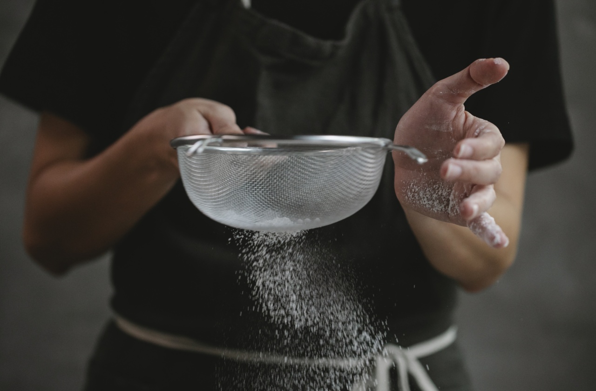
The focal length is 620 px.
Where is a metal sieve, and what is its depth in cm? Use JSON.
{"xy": [283, 177], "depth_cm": 59.8}
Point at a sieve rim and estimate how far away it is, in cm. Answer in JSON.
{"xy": [287, 142], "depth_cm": 52.5}
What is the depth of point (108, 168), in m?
0.793
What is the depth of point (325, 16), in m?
0.859
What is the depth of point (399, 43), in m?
0.852
